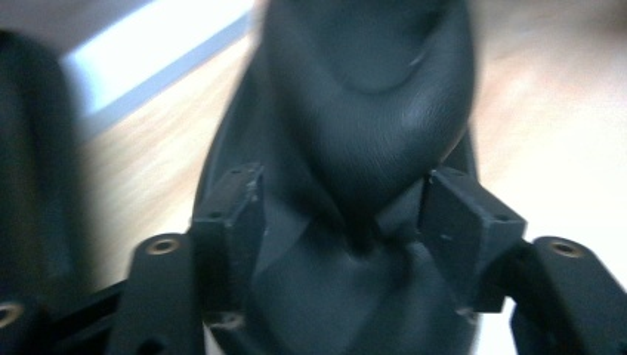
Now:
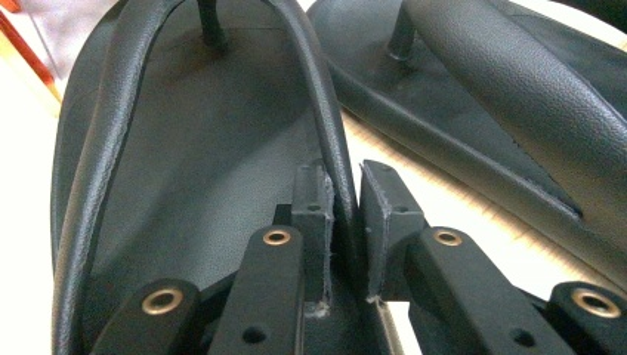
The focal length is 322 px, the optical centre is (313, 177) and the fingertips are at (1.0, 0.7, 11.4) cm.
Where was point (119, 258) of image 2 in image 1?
out of view
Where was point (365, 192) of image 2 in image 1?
[31, 308]
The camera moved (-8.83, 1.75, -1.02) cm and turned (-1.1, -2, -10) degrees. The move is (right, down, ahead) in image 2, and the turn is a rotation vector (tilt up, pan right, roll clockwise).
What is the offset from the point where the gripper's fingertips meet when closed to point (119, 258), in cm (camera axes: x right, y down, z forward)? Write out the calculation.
Match in image 1: out of view, so can't triangulate
Depth ~ 10.4 cm
Right of the camera = (x - centre x) * depth / focal length = (119 - 313) * 10.4 / 322 = -6.3 cm
Down from the camera = (y - centre y) * depth / focal length = (258 - 177) * 10.4 / 322 = 2.6 cm
From the fingertips = (right, down, depth) - fingertips = (-6.3, 2.6, 10.4) - (1.0, 0.7, 11.4) = (-7.3, 1.9, -1.0) cm
Between the fingers? no
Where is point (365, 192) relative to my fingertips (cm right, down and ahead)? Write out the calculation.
Match in image 1: (31, 308)
Lens distortion: small
Without the rotation = (31, 308) rotated by (1.1, 2, 10) degrees = (35, 249)
Shift in x = 35 - 365 = -330 px
Pixels from centre = 35 - 313 = -278 px
Depth = (focal length * move right - pixels from centre * move ahead) / shift = (322 * (-8.83) - (-278) * (-1.02)) / (-330) = (-2843.26 - 283.56) / (-330) = -3126.82 / (-330) = 9.5 cm
Right of the camera = (x - centre x) * depth / focal length = (365 - 313) * 9.5 / 322 = 1.5 cm
Down from the camera = (y - centre y) * depth / focal length = (192 - 177) * 9.5 / 322 = 0.4 cm
From the fingertips = (right, down, depth) - fingertips = (1.5, 0.4, 9.5) - (1.0, 0.7, 11.4) = (0.5, -0.3, -1.9) cm
Between the fingers? yes
